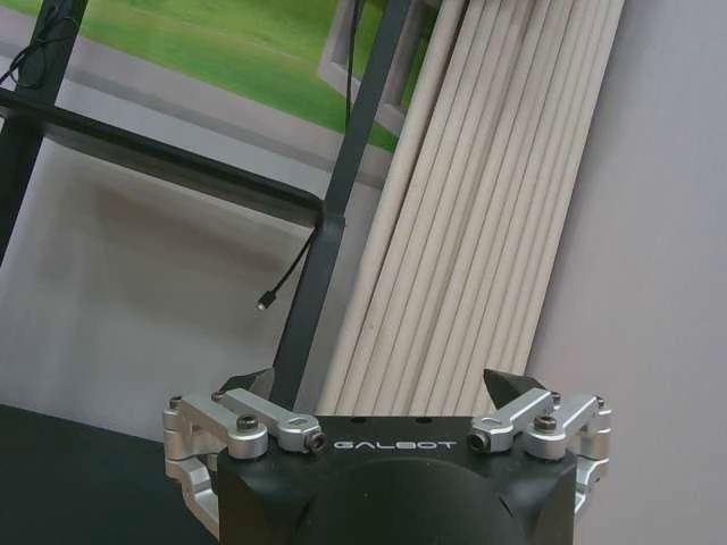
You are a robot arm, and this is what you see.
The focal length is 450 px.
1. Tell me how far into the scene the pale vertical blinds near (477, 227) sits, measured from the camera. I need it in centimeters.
It's 82.1 centimeters away.
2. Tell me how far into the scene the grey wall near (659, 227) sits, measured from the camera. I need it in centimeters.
It's 68.6 centimeters away.
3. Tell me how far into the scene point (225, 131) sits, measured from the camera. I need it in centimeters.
It's 87.2 centimeters away.
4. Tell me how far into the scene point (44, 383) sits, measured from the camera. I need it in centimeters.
It's 82.7 centimeters away.
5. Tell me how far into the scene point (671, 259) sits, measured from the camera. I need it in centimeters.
It's 64.8 centimeters away.
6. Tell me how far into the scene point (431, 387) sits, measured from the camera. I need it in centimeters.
It's 81.0 centimeters away.
